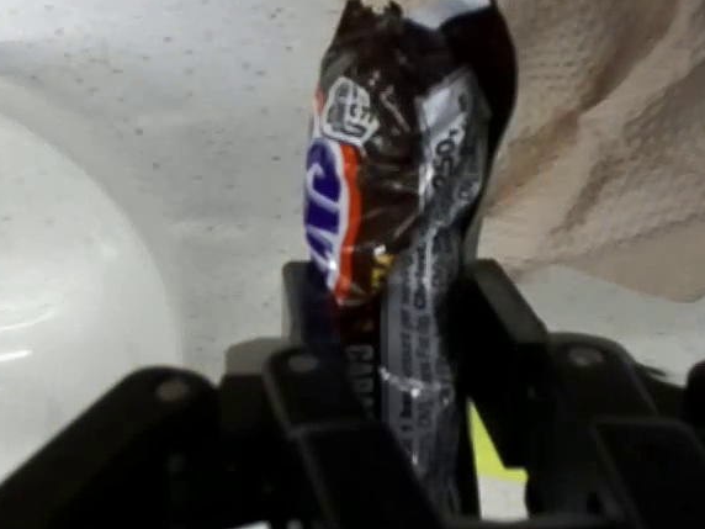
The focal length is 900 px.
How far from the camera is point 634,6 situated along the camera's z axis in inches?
12.02

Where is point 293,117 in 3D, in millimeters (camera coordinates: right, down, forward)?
(-24, -59, 364)

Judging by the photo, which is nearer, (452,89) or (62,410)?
(452,89)

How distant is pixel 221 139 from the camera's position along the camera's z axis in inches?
14.38

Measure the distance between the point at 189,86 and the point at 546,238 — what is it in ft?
0.484

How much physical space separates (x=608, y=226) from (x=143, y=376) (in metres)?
0.237

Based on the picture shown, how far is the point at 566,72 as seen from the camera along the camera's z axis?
314 mm

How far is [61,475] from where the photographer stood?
101mm

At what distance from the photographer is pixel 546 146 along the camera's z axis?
13.10 inches

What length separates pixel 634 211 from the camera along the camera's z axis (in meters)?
0.323

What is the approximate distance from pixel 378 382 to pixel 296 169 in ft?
0.744

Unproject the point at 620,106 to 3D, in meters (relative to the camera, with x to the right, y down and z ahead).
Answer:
(0.087, -0.052, 0.311)

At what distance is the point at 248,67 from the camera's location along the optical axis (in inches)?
13.84

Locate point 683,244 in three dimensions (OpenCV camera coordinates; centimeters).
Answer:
(11.4, -0.7, 33.6)

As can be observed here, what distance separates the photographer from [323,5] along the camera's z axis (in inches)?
13.48

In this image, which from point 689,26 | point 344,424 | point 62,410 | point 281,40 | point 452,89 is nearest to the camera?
point 344,424

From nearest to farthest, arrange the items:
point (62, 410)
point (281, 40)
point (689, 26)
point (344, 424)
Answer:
point (344, 424), point (689, 26), point (281, 40), point (62, 410)

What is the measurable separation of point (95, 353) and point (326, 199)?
271 mm

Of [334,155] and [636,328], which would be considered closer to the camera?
[334,155]

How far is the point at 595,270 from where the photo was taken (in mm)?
341

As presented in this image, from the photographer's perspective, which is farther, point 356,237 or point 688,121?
point 688,121

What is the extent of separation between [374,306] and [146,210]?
24.1cm
